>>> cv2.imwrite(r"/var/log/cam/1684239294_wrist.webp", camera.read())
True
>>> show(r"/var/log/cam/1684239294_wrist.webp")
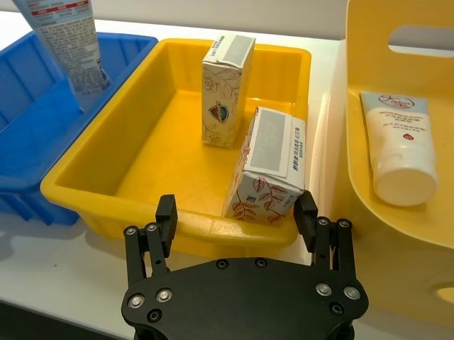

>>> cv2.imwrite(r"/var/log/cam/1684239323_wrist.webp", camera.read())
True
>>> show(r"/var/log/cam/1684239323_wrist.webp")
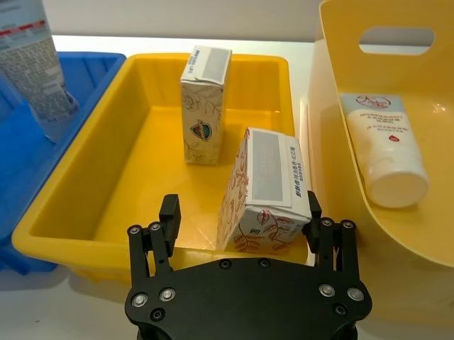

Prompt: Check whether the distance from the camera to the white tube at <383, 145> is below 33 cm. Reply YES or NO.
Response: YES

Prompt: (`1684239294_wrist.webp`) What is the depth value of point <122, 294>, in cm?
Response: 20.8 cm

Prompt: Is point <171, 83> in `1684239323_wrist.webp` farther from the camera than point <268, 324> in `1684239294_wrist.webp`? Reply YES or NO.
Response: YES

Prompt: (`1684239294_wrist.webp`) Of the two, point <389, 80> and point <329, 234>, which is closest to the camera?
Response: Point <329, 234>

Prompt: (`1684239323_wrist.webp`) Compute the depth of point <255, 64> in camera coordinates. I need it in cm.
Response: 29.4 cm

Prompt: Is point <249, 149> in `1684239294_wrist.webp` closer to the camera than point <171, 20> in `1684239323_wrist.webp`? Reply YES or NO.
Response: YES

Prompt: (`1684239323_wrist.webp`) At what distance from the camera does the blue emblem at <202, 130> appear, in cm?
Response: 24.1 cm

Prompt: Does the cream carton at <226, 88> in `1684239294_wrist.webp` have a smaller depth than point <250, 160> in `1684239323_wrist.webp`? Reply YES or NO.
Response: NO

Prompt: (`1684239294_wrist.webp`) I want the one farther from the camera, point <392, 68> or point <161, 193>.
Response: Point <392, 68>

